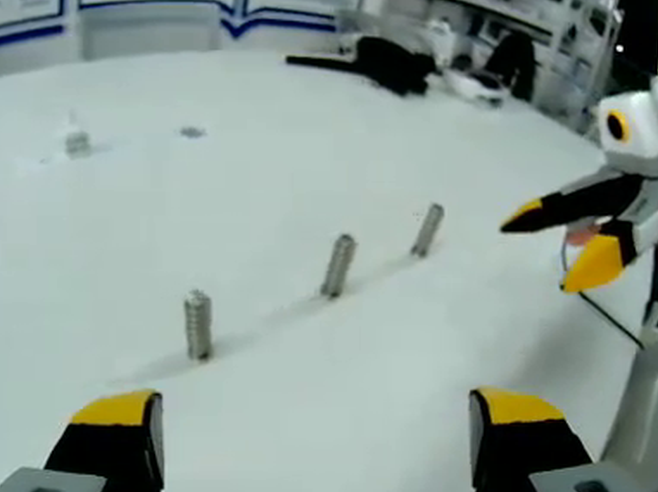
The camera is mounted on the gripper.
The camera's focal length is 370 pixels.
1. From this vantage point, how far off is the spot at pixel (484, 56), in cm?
Looks like 220 cm.
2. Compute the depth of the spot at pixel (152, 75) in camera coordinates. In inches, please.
That's 26 in.
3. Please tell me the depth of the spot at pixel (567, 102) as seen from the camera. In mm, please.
Roughly 2539 mm from the viewpoint.
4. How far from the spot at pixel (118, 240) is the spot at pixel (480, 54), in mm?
Best guess: 2695 mm.
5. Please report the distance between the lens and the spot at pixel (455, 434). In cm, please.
22 cm, roughly.
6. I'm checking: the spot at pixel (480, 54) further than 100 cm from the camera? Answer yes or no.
Yes.
